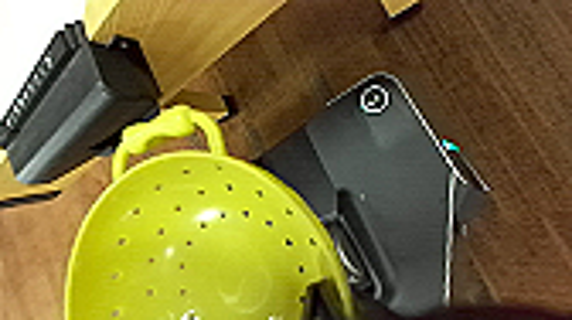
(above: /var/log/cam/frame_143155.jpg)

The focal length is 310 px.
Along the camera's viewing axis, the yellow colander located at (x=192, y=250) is 6.5 inches out.
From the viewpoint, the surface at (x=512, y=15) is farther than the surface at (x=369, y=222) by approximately 3.7 inches.
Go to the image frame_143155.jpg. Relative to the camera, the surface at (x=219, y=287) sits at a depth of 6.5 inches.
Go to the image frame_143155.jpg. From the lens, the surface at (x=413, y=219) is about 23.0 inches away.
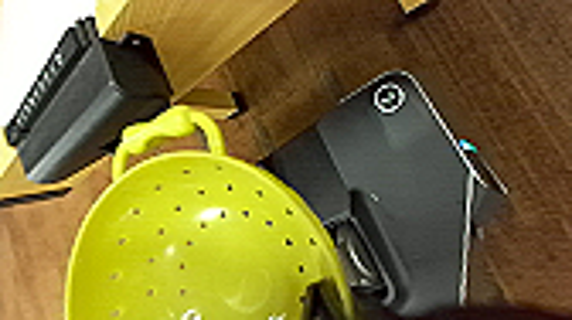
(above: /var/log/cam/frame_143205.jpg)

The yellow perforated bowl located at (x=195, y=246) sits 6.1 inches from the camera.
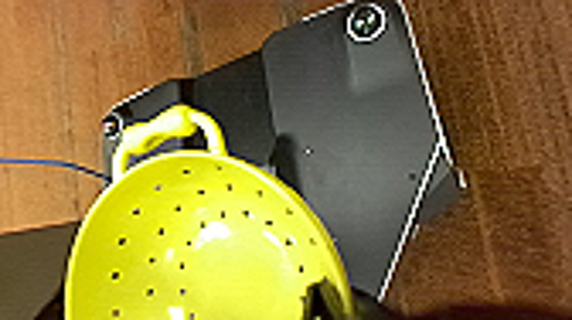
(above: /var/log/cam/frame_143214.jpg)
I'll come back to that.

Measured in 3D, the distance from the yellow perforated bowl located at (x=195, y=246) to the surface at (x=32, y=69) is 61.3 inches.
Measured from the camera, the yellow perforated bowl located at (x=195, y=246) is 6.1 inches away.
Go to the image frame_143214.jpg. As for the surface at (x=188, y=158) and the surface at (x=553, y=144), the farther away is the surface at (x=553, y=144).
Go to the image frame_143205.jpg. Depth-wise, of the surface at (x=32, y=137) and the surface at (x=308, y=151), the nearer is the surface at (x=32, y=137).
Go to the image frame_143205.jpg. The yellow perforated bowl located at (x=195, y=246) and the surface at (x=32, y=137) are 11.2 inches apart.
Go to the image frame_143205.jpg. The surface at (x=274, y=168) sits 31.7 inches from the camera.
